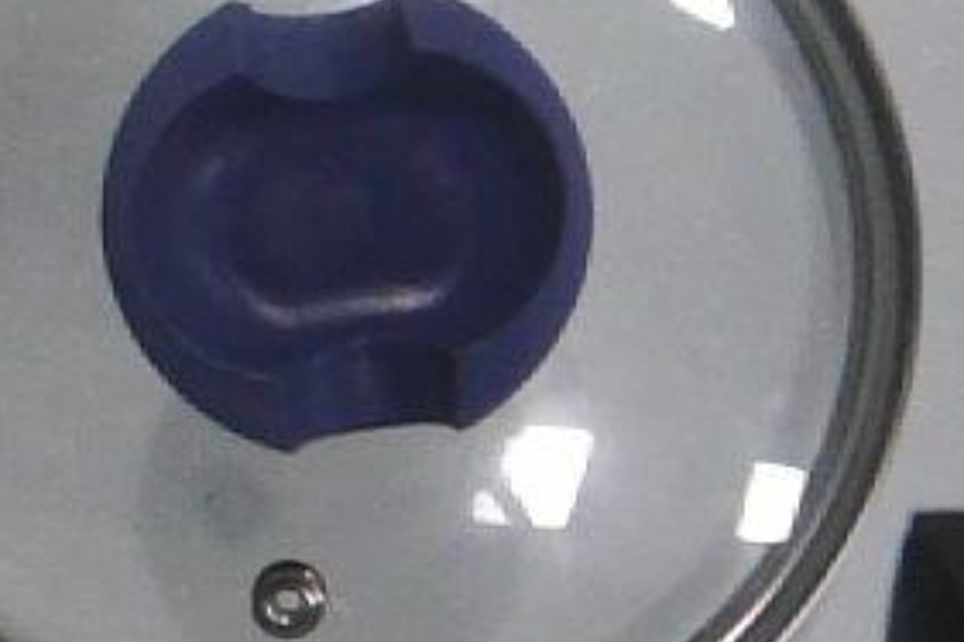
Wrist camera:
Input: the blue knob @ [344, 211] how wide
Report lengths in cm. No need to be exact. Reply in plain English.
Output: The estimated width of the blue knob @ [344, 211] is 6 centimeters.
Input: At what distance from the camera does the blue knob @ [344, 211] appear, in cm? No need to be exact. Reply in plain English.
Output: From where the picture was taken, the blue knob @ [344, 211] is about 21 centimeters away.
